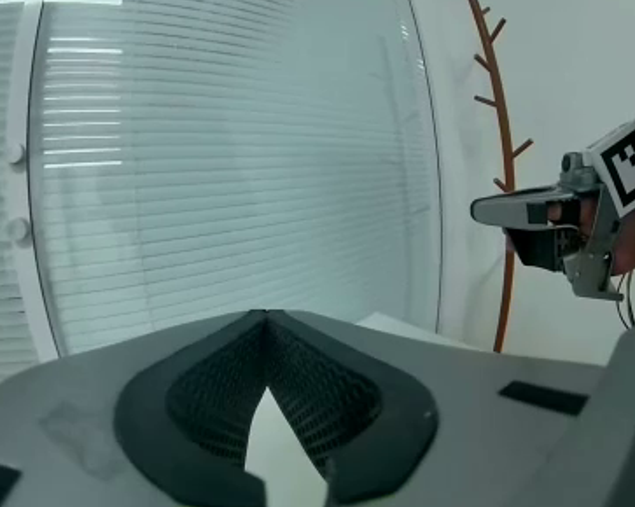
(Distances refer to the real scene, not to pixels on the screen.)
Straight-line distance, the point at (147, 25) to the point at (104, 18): 2.6 inches.
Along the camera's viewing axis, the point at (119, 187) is 10.6 inches out.
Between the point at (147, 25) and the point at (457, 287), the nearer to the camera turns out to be the point at (147, 25).
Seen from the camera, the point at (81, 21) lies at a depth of 6.5 inches.
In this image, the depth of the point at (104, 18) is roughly 7.2 inches.
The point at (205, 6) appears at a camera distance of 10.5 inches.
